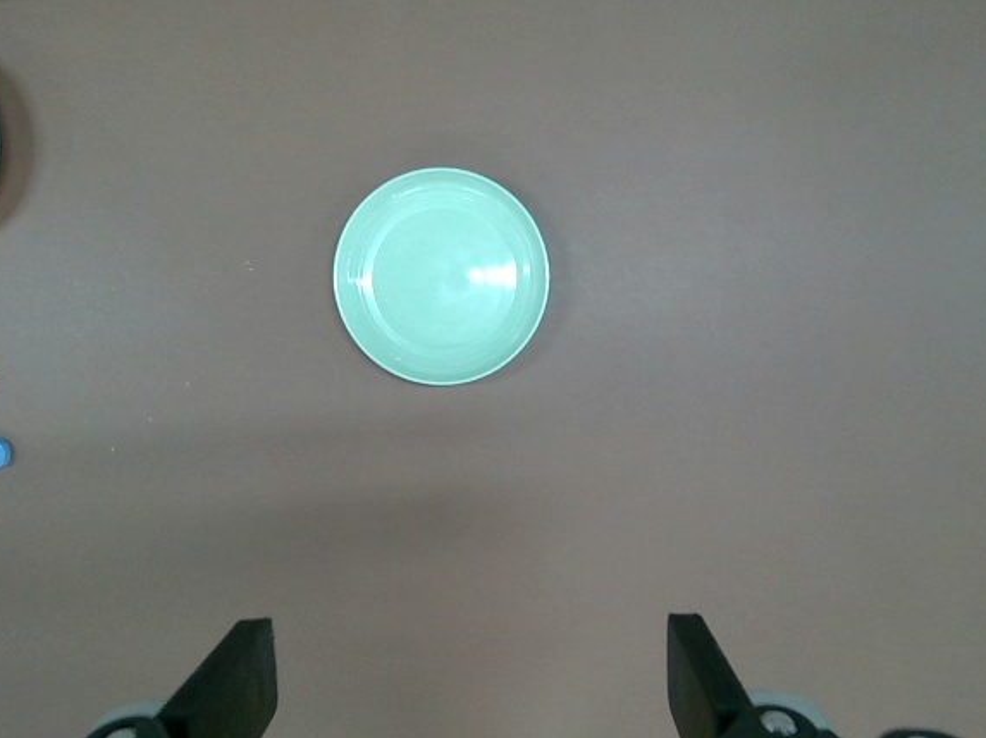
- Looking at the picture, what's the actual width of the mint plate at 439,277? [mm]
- 200 mm
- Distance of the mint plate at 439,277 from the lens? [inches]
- 24.8 in
